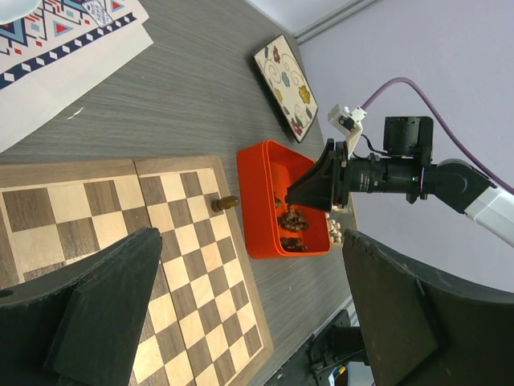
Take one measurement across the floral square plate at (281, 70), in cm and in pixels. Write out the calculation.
True span ≈ 20.8 cm
Edges: (268, 45), (310, 127)
Span in pixels = √((310 − 268)² + (127 − 45)²) = 92 px
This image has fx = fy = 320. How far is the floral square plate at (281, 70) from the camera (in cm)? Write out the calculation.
Distance from the camera = focal length × true span ÷ span in pixels = 320 × 20.8 ÷ 92 = 72.3 cm
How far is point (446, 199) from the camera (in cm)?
44.6
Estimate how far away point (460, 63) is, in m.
0.728
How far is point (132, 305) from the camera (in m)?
0.114
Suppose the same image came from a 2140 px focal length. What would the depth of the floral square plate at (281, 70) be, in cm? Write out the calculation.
Distance from the camera = focal length × true span ÷ span in pixels = 2140 × 20.8 ÷ 92 = 483.8 cm
